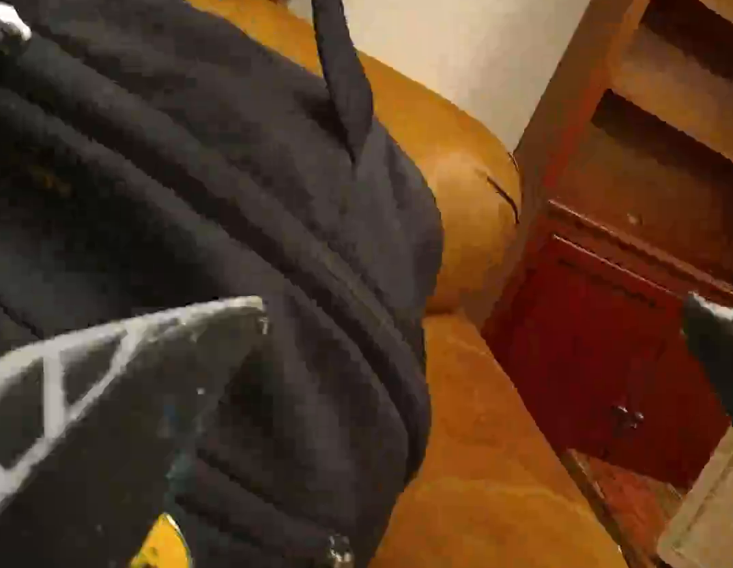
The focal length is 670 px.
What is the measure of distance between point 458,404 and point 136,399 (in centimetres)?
56.1

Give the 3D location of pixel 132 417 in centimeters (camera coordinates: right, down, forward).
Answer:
(-3.1, 1.8, 9.6)

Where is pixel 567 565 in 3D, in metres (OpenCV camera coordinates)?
(0.131, 0.193, 0.456)

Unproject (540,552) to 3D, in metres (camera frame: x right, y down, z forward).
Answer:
(0.112, 0.182, 0.456)

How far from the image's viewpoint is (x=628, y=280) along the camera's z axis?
1570 millimetres

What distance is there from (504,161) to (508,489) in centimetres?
49.4

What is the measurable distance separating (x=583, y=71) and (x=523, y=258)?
0.521m

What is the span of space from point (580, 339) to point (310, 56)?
110.5cm

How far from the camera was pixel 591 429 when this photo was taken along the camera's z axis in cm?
169.4

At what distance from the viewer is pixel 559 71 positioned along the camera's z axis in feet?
5.759

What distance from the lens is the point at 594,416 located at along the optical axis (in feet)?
5.517

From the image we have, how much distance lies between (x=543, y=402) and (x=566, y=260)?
1.200 feet

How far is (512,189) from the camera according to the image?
2.942 feet

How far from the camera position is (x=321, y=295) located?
18.7cm

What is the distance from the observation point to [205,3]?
0.750m

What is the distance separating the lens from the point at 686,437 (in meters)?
1.718

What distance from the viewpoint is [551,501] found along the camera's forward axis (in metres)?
0.533

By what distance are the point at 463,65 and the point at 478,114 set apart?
0.147 m
